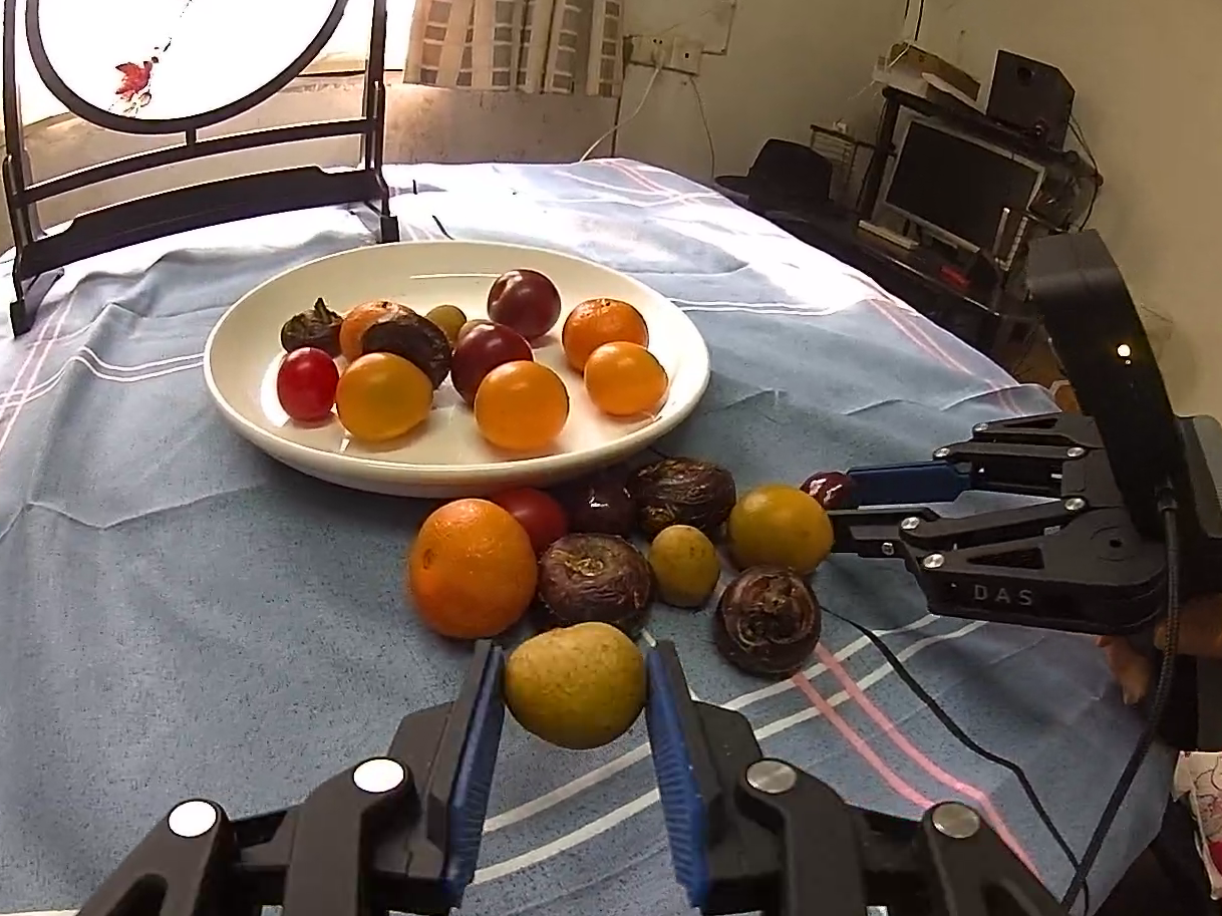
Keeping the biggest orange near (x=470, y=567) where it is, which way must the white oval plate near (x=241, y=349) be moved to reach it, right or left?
right
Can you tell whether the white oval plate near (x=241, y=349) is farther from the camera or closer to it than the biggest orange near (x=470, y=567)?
farther
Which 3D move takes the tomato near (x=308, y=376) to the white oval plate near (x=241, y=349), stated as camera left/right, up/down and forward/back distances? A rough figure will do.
left 6 cm / up 2 cm / forward 3 cm
